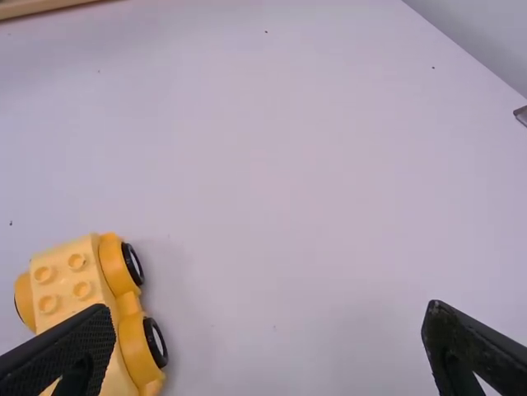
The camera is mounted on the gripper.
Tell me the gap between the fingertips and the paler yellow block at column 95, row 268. Around 4.3 inches
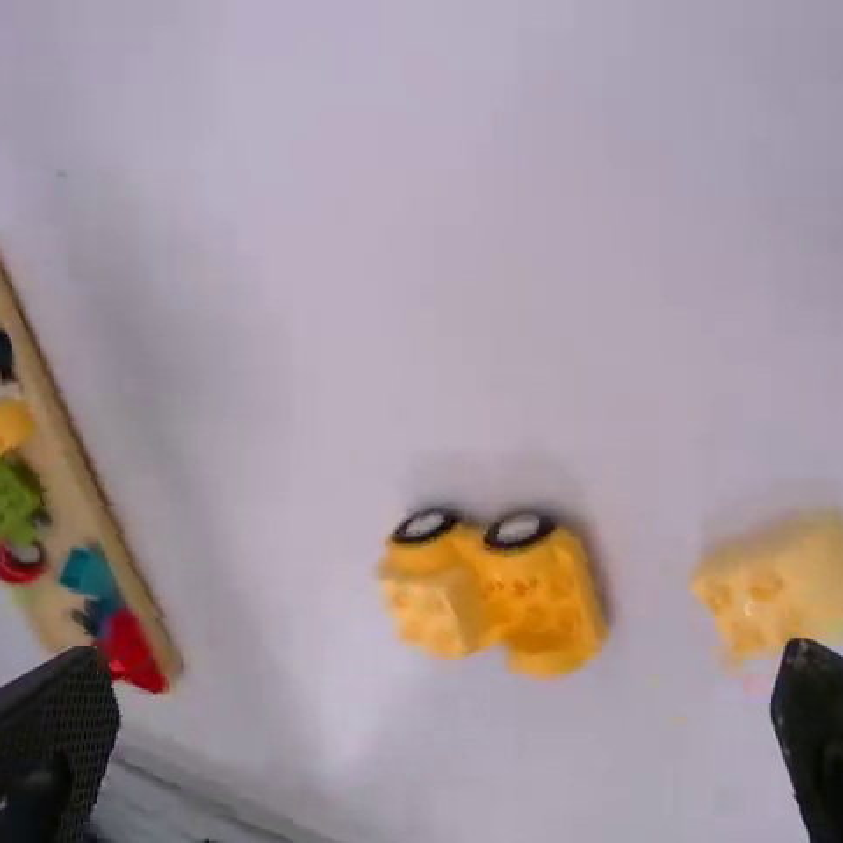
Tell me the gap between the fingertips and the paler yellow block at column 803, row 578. Around 6.0 inches
